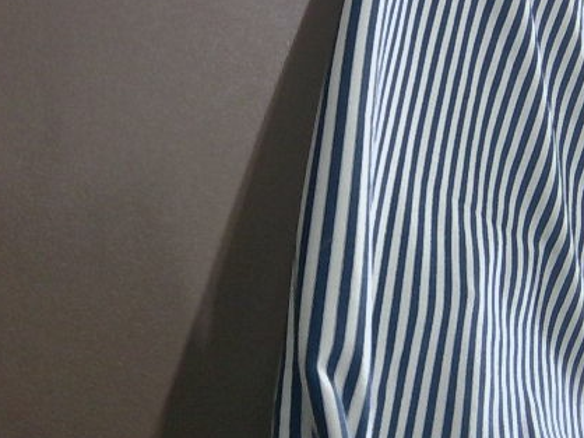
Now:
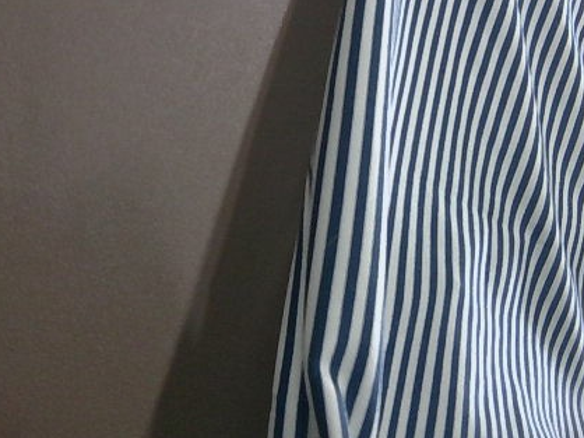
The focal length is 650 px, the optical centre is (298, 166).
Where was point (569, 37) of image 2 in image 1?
[582, 48]
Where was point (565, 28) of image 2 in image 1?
[577, 40]
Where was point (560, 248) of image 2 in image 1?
[574, 260]
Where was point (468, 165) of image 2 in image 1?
[481, 177]
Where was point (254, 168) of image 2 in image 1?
[271, 183]
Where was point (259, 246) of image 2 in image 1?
[276, 261]
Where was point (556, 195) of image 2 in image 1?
[570, 207]
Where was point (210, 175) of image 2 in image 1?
[228, 190]
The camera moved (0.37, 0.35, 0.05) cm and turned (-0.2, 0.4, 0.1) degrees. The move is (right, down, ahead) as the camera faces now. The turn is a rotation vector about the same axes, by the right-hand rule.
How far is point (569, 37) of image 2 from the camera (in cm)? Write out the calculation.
In image 1: (582, 48)
Lens distortion: small
Without the rotation = (582, 48) rotated by (0.2, -0.4, -0.1) degrees = (577, 46)
Disparity in y = 46 - 37 = 9 px, too small to triangulate
Depth by eye ~ 27.9 cm
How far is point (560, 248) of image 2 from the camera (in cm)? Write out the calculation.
In image 1: (574, 260)
Lens distortion: small
Without the rotation = (574, 260) rotated by (0.2, -0.4, -0.1) degrees = (569, 257)
Disparity in x = 569 - 560 = 9 px, too small to triangulate
Depth by eye ~ 26.1 cm
